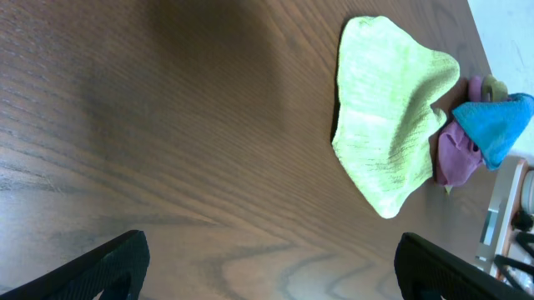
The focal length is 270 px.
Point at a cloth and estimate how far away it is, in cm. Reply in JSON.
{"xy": [397, 75], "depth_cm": 38.5}
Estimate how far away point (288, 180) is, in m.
0.29
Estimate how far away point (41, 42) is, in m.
0.15
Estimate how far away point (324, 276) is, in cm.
35.1
